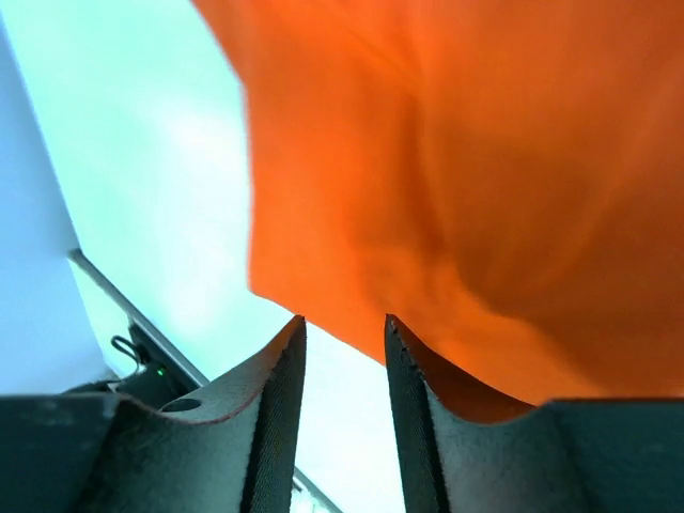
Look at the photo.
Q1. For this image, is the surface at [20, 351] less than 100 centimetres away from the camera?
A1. yep

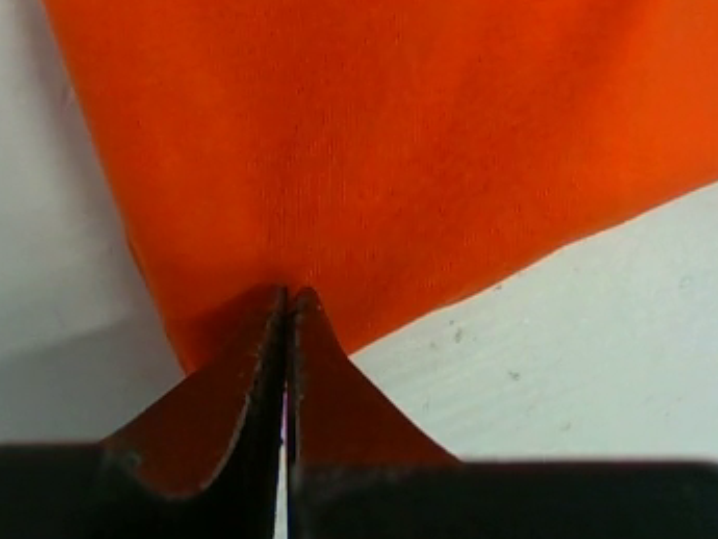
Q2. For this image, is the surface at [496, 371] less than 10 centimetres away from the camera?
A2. nope

